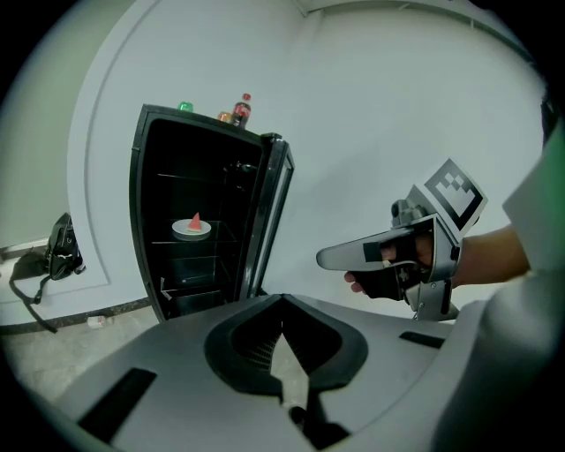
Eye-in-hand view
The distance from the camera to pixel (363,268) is 4.9 inches.
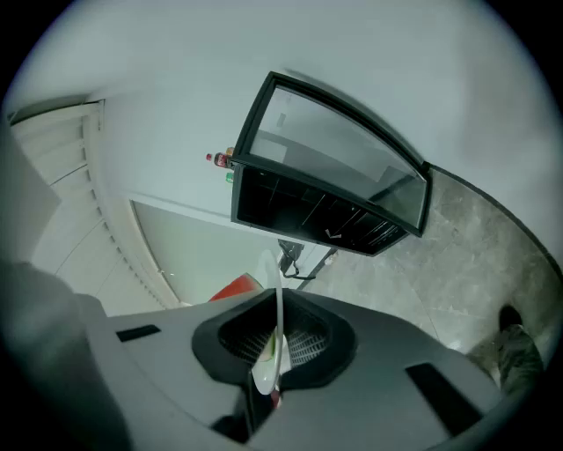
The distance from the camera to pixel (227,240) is 56.8 inches.
